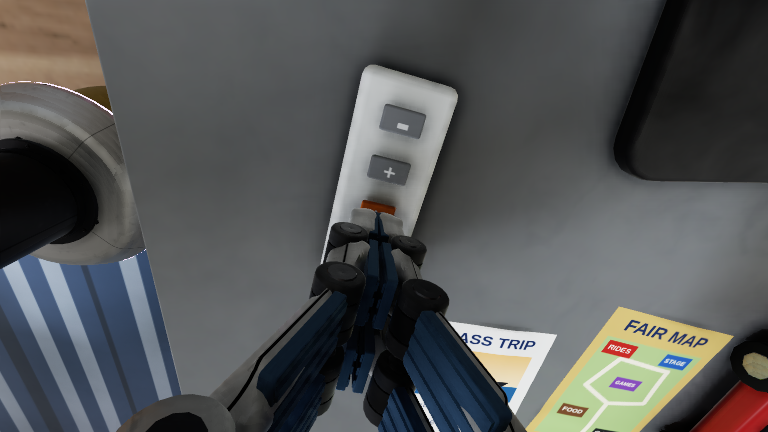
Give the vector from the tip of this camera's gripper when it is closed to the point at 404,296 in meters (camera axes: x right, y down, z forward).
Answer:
(0.014, -0.002, -0.055)

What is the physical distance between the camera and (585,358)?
0.24 meters

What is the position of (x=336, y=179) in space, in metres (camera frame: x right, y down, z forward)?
(-0.027, -0.020, 0.180)

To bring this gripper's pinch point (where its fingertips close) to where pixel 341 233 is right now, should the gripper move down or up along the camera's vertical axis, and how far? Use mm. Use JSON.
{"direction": "up", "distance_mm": 19}

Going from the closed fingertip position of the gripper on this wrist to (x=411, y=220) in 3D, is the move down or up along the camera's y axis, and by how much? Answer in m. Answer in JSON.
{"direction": "up", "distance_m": 0.023}

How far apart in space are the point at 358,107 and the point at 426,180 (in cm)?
4.9

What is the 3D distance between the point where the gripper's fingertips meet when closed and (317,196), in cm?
6.0

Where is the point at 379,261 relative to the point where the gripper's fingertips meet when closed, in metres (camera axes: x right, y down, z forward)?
(0.007, -0.009, -0.032)

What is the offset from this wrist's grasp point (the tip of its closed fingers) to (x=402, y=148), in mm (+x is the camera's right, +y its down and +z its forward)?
(17, -58, 9)

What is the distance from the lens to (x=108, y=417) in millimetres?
1410

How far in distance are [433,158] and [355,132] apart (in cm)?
4.0

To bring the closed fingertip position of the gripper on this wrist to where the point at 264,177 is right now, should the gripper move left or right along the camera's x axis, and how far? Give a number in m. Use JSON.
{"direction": "left", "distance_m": 0.058}

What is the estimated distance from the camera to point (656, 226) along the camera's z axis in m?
0.20

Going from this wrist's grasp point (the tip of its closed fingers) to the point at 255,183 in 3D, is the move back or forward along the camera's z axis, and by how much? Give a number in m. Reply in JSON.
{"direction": "forward", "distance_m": 0.033}

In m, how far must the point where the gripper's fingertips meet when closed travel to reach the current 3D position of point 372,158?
0.05

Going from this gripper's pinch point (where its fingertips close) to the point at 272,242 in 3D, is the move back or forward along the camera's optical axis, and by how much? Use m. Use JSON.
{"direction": "forward", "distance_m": 0.049}

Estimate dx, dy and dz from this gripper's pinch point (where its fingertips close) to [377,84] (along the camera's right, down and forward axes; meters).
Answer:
(0.005, -0.084, -0.003)

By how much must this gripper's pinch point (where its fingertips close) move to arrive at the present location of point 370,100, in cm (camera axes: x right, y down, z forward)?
(0.2, -7.8, -0.1)

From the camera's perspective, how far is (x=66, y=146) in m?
0.54

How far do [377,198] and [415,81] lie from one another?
58 mm
